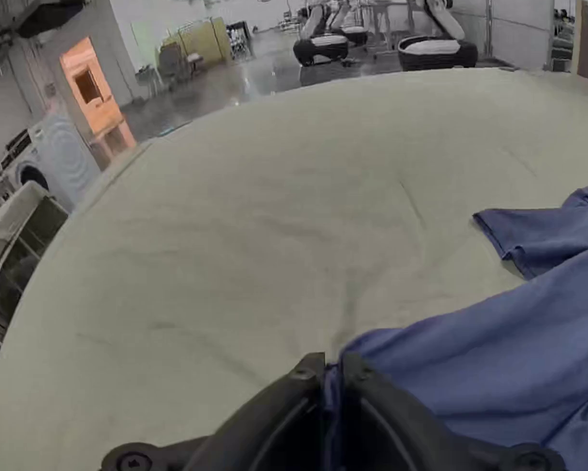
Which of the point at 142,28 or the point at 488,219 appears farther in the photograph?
the point at 142,28

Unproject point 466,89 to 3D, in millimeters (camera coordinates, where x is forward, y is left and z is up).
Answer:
(568, -454, 402)

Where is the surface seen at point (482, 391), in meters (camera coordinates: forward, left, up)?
(0.120, -0.111, -0.096)

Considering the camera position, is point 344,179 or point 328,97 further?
point 328,97

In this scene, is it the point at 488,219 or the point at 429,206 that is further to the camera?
the point at 429,206

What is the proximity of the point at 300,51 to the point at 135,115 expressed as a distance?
3797 mm

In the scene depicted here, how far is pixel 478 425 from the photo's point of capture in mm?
116

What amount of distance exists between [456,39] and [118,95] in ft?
22.666

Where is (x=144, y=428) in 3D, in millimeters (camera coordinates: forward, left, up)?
(205, 157, -189)

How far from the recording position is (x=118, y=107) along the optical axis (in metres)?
5.462

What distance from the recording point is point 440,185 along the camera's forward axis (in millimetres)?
326

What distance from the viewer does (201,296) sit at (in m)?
0.305

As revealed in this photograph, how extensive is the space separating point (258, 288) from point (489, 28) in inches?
145.93

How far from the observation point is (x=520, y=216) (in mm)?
240

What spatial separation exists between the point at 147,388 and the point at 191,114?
3663 mm

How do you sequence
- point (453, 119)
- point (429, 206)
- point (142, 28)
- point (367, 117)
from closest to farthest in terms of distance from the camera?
point (429, 206) < point (453, 119) < point (367, 117) < point (142, 28)

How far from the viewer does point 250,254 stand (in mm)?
332

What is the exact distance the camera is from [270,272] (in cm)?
30.2

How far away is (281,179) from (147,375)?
336 mm

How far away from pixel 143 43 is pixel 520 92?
751.6cm

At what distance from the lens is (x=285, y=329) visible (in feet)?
0.812

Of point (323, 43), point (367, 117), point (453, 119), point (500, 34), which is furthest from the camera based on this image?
point (323, 43)

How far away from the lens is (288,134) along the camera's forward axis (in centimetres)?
56.1
